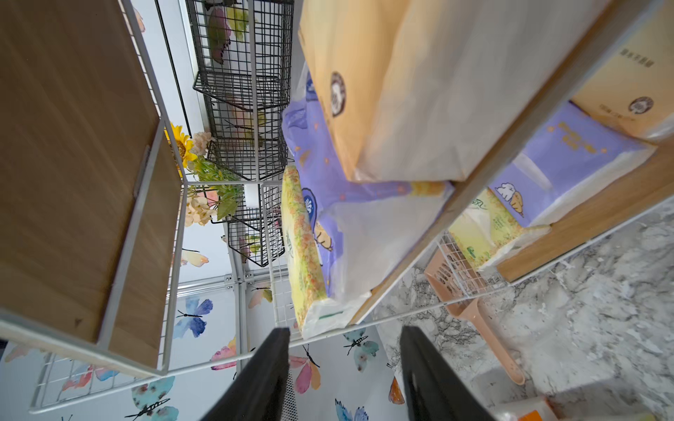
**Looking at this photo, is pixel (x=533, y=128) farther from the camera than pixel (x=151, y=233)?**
No.

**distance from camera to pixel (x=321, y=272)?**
About 15.7 cm.

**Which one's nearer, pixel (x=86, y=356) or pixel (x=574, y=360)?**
Pixel (x=86, y=356).

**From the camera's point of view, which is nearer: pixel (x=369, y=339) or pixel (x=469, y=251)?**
Pixel (x=469, y=251).

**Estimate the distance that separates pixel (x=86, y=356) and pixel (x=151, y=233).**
About 9.2 cm.

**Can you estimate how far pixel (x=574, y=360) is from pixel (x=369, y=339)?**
About 56.9 cm.

